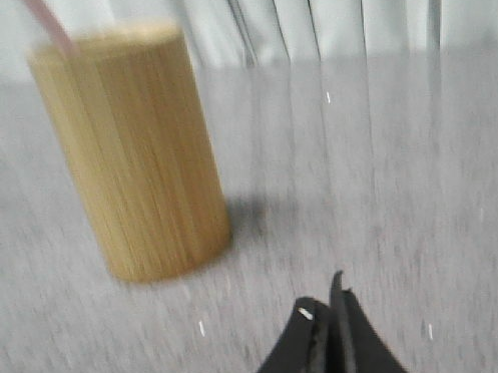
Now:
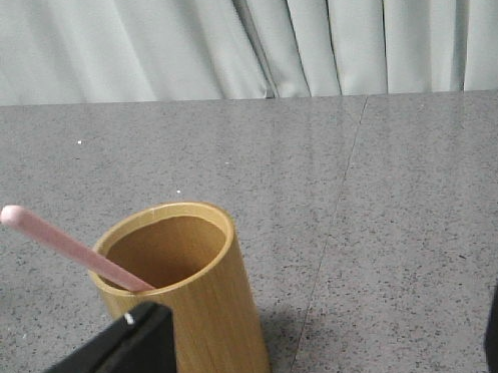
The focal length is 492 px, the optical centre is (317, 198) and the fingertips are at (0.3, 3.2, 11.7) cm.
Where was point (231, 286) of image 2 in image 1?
[179, 84]
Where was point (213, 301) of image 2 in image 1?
[157, 88]
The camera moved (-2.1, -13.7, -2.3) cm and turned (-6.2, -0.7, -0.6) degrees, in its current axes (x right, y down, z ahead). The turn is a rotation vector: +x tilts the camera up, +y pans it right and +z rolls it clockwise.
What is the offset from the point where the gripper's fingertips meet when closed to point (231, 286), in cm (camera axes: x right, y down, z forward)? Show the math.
Match in image 1: (179, 84)
Lens distortion: small
With the camera's turn undone = (179, 84) rotated by (6.2, 0.7, 0.6) degrees = (183, 25)
Disparity in y = 25 - 286 = -261 px
Pixels from centre = 25 - 198 = -173 px
Depth = (focal length * move down - pixels from centre * move ahead) / disparity = (492 * (-13.7) - (-173) * (-2.3)) / (-261) = (-6740.4 - 397.9) / (-261) = -7138.3 / (-261) = 27.3 cm
Right of the camera = (x - centre x) * depth / focal length = (231 - 317) * 27.3 / 492 = -4.8 cm
Down from the camera = (y - centre y) * depth / focal length = (286 - 198) * 27.3 / 492 = 4.9 cm
Offset = (right, down, depth) - fingertips = (-4.8, 4.9, 27.3) - (0.3, 3.2, 11.7) = (-5.1, 1.7, 15.6) cm
Between the fingers? no
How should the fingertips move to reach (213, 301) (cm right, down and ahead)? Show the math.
Match in image 1: (157, 88)
Lens distortion: small
With the camera's turn undone = (157, 88) rotated by (6.2, 0.7, 0.6) degrees = (160, 29)
Disparity in y = 29 - 301 = -272 px
Pixels from centre = 29 - 198 = -169 px
Depth = (focal length * move down - pixels from centre * move ahead) / disparity = (492 * (-13.7) - (-169) * (-2.3)) / (-272) = (-6740.4 - 388.7) / (-272) = -7129.1 / (-272) = 26.2 cm
Right of the camera = (x - centre x) * depth / focal length = (213 - 317) * 26.2 / 492 = -5.5 cm
Down from the camera = (y - centre y) * depth / focal length = (301 - 198) * 26.2 / 492 = 5.5 cm
Offset = (right, down, depth) - fingertips = (-5.5, 5.5, 26.2) - (0.3, 3.2, 11.7) = (-5.8, 2.3, 14.5) cm
Between the fingers? no
